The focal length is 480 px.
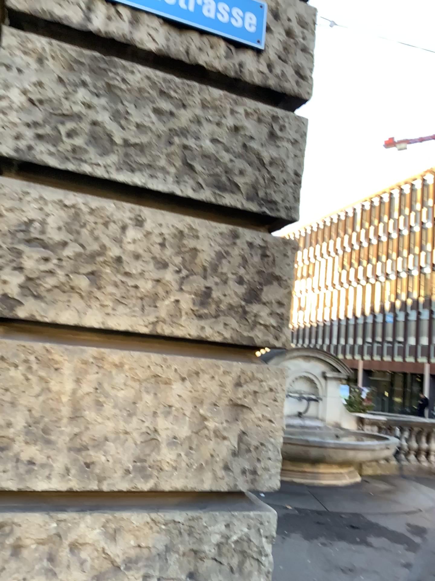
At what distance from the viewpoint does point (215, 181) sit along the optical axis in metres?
1.81

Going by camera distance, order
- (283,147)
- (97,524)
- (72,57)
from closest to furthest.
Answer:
(97,524) → (72,57) → (283,147)

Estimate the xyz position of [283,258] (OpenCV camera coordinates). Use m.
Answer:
(0.26, -0.10, 1.87)

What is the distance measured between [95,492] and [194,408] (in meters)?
0.41

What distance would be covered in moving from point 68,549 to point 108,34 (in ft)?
5.70

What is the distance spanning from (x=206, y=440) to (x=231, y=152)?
107cm

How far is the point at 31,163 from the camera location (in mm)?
1626

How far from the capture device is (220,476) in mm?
1678

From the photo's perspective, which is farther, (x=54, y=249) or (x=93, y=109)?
(x=93, y=109)

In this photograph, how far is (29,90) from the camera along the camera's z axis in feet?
5.27

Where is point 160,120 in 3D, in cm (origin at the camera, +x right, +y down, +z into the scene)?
(-20, -60, 176)

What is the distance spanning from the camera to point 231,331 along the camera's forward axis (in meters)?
1.75

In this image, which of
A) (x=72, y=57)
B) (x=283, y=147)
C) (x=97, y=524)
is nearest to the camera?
(x=97, y=524)

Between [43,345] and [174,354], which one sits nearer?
[43,345]

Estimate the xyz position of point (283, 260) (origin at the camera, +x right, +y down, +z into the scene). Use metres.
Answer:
(0.26, -0.09, 1.87)

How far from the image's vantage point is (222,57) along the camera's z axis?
1.87 metres

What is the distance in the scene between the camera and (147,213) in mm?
1705

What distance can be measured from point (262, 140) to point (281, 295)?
24.3 inches

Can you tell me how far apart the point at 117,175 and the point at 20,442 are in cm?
92

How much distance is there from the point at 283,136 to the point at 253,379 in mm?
975

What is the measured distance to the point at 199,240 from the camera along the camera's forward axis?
1.76m

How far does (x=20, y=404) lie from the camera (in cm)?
149

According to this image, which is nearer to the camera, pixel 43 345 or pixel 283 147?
pixel 43 345
